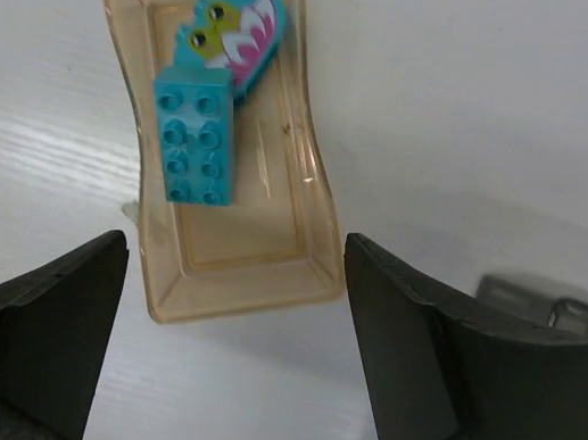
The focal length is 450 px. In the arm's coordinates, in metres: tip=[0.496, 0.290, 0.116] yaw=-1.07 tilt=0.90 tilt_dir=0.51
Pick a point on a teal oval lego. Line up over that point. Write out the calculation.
Teal oval lego: at (234, 32)
Going straight down, the gripper lands at: (244, 225)
Offset right in the image ≈ -0.003 m
Offset up in the image ≈ 0.090 m
Image right, in the arm's axes = (cos(yaw), sin(yaw)) = (cos(-1.07), sin(-1.07)) = (0.480, -0.877)
Image up, in the arm's axes = (-sin(yaw), cos(yaw)) = (0.877, 0.480)
Move = offset right × image right + offset up × image up = -0.003 × (0.480, -0.877) + 0.090 × (0.877, 0.480) = (0.077, 0.046) m
Goal = tip + move = (0.496, 0.290) + (0.077, 0.046) = (0.573, 0.336) m
Length of the move = √(0.077² + 0.046²) = 0.090 m
Lined up to begin with (within 0.02 m)? 0.090 ≥ 0.02, so no
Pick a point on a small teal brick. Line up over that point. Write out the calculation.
Small teal brick: at (193, 97)
Going straight down, the gripper lands at: (244, 225)
Offset right in the image ≈ -0.019 m
Offset up in the image ≈ 0.056 m
Image right, in the arm's axes = (cos(yaw), sin(yaw)) = (cos(-1.07), sin(-1.07)) = (0.480, -0.877)
Image up, in the arm's axes = (-sin(yaw), cos(yaw)) = (0.877, 0.480)
Move = offset right × image right + offset up × image up = -0.019 × (0.480, -0.877) + 0.056 × (0.877, 0.480) = (0.040, 0.044) m
Goal = tip + move = (0.496, 0.290) + (0.040, 0.044) = (0.536, 0.334) m
Length of the move = √(0.040² + 0.044²) = 0.059 m
Lined up to begin with (within 0.02 m)? 0.059 ≥ 0.02, so no
